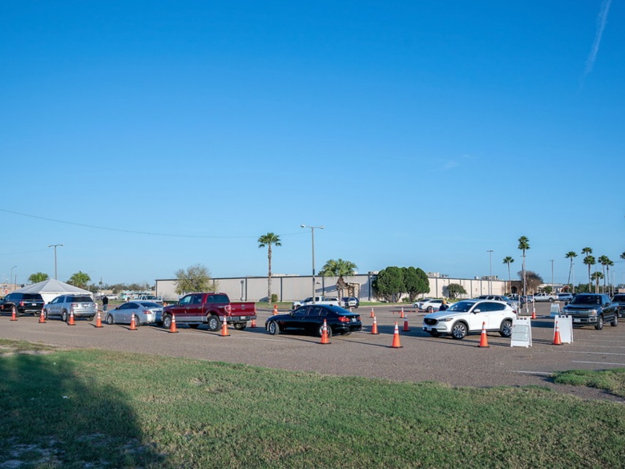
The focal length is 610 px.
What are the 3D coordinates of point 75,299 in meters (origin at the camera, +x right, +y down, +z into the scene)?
(-14.90, 4.09, 38.40)

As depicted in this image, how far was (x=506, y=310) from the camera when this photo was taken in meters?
25.2

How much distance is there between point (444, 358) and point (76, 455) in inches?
474

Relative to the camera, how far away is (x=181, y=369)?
44.6 ft

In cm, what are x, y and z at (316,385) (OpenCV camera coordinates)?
(8, 282, 1141)

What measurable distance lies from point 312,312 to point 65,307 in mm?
20196

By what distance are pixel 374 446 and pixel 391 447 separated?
20 centimetres

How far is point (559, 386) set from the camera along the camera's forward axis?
11.9 metres

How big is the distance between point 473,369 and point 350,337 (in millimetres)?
10280

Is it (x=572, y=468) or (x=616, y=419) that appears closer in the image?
(x=572, y=468)

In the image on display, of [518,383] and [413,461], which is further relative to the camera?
[518,383]

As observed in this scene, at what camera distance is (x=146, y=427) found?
311 inches

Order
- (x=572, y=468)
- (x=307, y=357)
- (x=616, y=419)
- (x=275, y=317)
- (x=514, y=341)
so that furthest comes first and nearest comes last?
(x=275, y=317), (x=514, y=341), (x=307, y=357), (x=616, y=419), (x=572, y=468)

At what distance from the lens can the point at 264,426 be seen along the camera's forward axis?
797cm

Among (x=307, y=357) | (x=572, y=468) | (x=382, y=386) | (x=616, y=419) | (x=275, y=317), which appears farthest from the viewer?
(x=275, y=317)

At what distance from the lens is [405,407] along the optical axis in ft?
30.1

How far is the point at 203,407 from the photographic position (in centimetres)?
918

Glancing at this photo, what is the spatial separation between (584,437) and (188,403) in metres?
5.65

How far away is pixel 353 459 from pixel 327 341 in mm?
15734

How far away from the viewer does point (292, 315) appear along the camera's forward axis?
25.8 meters

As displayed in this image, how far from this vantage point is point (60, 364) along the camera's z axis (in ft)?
46.8

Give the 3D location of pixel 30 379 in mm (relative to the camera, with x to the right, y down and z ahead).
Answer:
(-5486, 2828, 11888)
